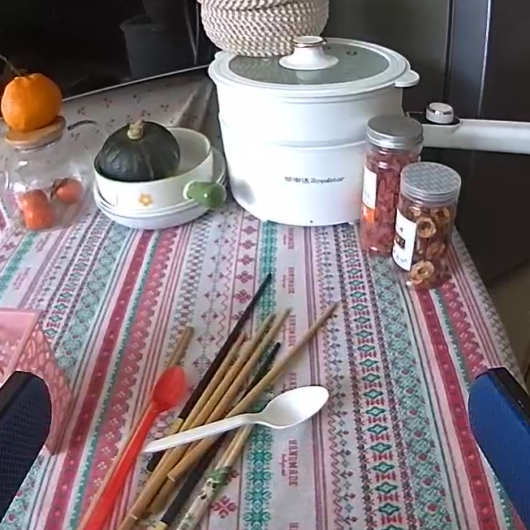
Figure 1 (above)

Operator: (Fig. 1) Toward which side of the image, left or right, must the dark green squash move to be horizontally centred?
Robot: right
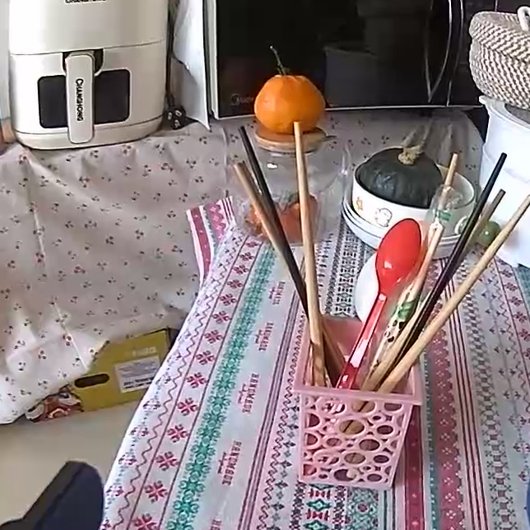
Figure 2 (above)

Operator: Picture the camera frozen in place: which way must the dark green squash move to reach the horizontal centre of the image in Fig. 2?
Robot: left
